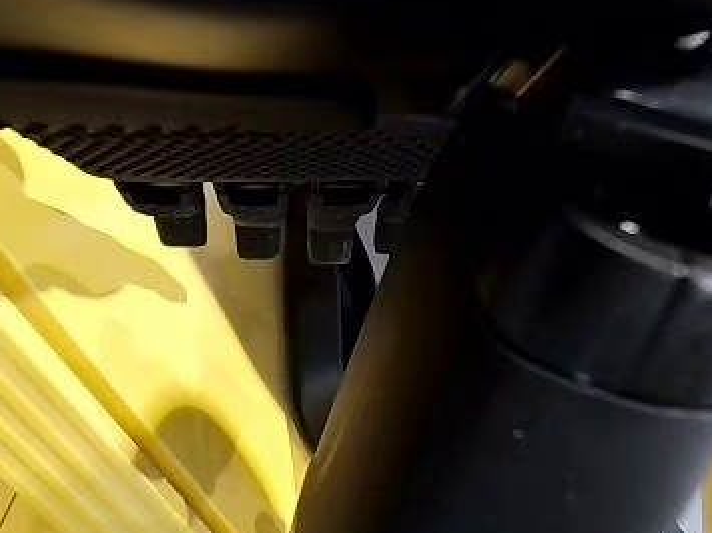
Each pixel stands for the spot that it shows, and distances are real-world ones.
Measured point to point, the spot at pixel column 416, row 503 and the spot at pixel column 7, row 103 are 6.1 cm apart.
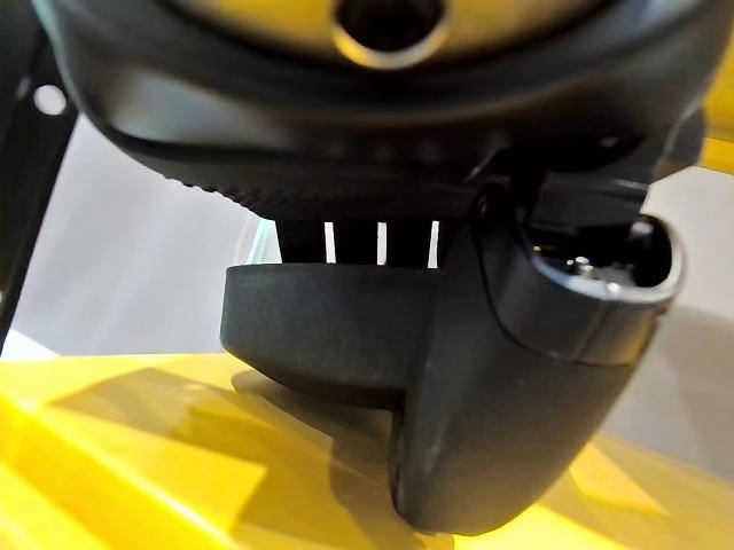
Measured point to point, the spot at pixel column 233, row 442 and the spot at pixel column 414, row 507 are 5.3 cm apart.
